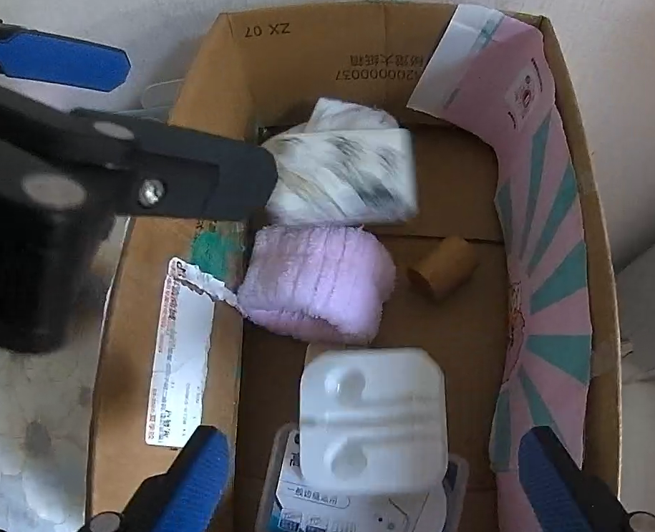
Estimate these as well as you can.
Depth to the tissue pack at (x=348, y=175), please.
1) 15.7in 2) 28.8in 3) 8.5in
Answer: 3
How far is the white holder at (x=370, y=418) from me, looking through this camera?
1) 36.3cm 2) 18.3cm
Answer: 2
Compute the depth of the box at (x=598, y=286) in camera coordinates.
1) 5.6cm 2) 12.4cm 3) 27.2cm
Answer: 2
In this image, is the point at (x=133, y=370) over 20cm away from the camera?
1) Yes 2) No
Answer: 2
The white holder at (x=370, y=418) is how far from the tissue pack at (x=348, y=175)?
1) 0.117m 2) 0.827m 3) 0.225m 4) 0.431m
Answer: 1
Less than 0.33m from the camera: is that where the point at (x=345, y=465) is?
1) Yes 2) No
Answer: 1
